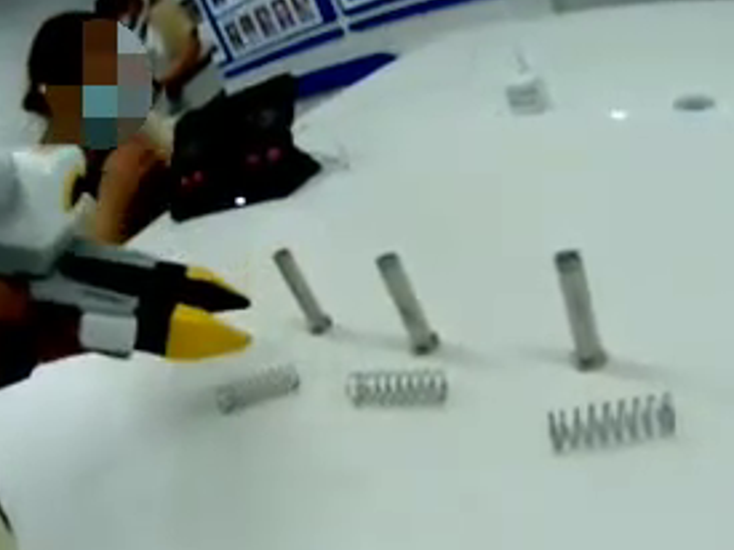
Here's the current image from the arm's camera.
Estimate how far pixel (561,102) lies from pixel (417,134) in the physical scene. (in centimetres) ~16.5 centimetres
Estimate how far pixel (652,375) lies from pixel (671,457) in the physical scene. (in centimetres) ~4.6 centimetres
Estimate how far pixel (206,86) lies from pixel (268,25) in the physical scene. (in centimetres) ~106.9 centimetres
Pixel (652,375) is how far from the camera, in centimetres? It's about 21.6 centimetres away.
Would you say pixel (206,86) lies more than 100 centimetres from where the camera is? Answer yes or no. yes
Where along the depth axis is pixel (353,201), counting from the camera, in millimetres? Roughly 519 millimetres from the viewpoint.
